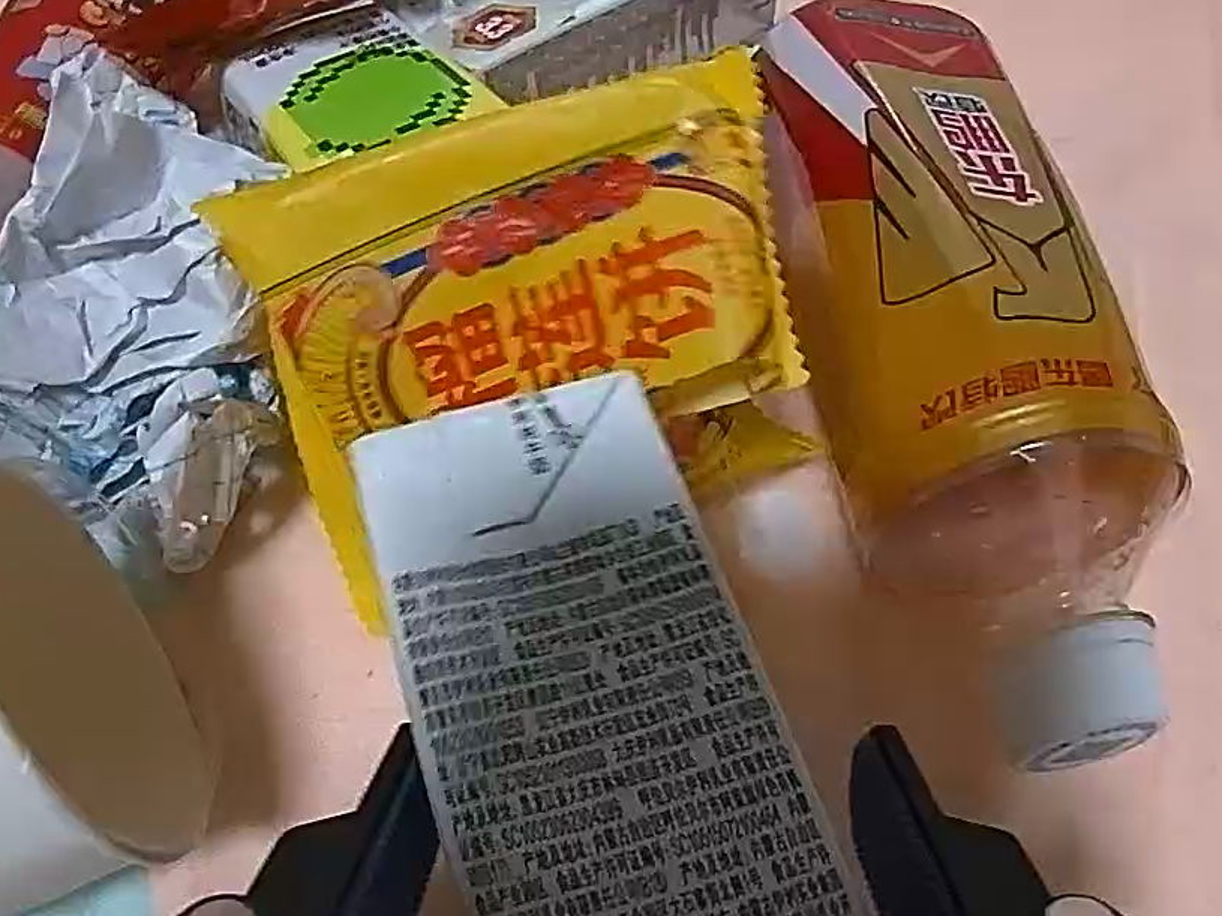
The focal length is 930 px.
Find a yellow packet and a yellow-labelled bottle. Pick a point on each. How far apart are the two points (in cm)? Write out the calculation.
Yellow packet: pixel (581, 234), depth ≈ 13.4 cm
Yellow-labelled bottle: pixel (1005, 444), depth ≈ 13.5 cm
Difference in the image plane ≈ 7.2 cm
Depth difference = 13.5 − 13.4 = 0.1 cm
Distance = √(difference in the image plane² + depth difference²) = √(7.2² + 0.1²) = 7.2 cm
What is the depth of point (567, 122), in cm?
13.5
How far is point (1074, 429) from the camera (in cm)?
13.3
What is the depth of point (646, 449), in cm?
11.8
